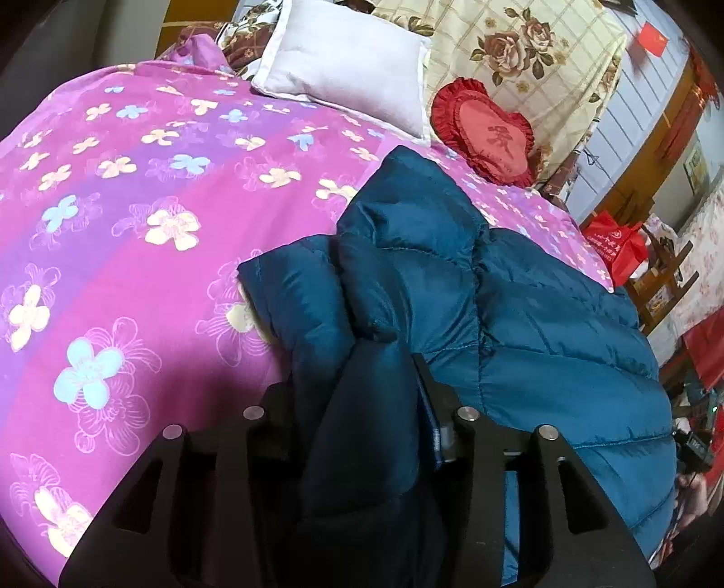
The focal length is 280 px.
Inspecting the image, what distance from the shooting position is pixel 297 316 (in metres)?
0.111

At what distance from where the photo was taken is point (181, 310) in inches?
4.61

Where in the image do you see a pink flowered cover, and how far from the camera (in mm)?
(136, 217), 135 mm

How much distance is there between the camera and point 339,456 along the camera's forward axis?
0.067m

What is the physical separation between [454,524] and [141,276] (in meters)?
0.168

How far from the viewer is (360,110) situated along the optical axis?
0.480m

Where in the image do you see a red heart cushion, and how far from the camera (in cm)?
(489, 136), 69.9 cm

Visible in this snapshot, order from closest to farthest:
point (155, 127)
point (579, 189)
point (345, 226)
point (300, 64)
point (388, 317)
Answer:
point (388, 317) → point (345, 226) → point (155, 127) → point (300, 64) → point (579, 189)

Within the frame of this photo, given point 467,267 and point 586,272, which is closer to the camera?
point 467,267

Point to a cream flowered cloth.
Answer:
[521,50]

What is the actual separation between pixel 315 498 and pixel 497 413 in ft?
0.314

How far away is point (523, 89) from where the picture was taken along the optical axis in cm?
62.9

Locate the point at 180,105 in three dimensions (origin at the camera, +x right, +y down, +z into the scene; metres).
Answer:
(-0.233, -0.249, 0.244)

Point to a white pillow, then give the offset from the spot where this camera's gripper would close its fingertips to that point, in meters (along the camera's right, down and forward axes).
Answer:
(349, 68), offset (-0.019, -0.494, 0.294)

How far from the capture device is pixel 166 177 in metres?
0.167

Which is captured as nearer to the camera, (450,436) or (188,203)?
(450,436)

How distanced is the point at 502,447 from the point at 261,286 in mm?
118

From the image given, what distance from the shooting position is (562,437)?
60 millimetres

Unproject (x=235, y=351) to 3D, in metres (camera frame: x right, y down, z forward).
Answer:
(-0.056, 0.026, 0.118)

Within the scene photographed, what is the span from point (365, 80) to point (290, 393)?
59.5cm

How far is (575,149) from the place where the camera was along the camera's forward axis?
0.657 meters

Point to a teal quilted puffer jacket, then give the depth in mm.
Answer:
(521,317), 140 mm
